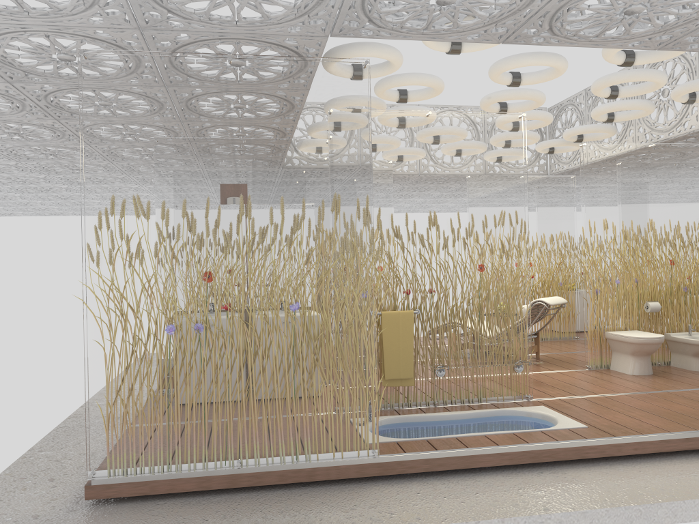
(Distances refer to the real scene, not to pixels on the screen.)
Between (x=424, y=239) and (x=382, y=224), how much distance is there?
400 mm

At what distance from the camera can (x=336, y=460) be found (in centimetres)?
391

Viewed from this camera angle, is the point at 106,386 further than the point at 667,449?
No

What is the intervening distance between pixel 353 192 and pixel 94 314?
176 centimetres

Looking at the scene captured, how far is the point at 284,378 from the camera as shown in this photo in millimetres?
3842

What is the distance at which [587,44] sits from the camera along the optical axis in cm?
431

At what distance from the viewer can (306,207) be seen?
3.87 meters

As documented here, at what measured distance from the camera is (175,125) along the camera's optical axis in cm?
374

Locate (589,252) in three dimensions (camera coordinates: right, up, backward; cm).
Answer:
(274, 11, -692)

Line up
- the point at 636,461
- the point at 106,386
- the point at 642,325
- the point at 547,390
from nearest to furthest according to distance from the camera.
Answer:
the point at 106,386 < the point at 636,461 < the point at 547,390 < the point at 642,325

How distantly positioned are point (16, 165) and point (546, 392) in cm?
764

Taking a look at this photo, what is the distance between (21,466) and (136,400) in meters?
1.52

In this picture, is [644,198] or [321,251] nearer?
[321,251]

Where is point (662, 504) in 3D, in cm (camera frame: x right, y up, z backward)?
(183, -142, -353)

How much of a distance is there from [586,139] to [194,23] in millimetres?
6721

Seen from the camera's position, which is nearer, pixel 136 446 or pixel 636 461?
pixel 136 446

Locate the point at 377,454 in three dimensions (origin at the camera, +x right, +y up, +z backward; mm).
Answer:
(184, -1249, -3935)

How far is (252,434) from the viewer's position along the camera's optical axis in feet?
12.5

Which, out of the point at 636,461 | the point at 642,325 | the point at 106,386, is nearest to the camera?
the point at 106,386

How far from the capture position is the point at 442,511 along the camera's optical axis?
11.4 ft

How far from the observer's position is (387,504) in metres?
3.60

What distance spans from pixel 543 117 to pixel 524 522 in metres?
5.35

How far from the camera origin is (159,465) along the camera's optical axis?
12.2 feet
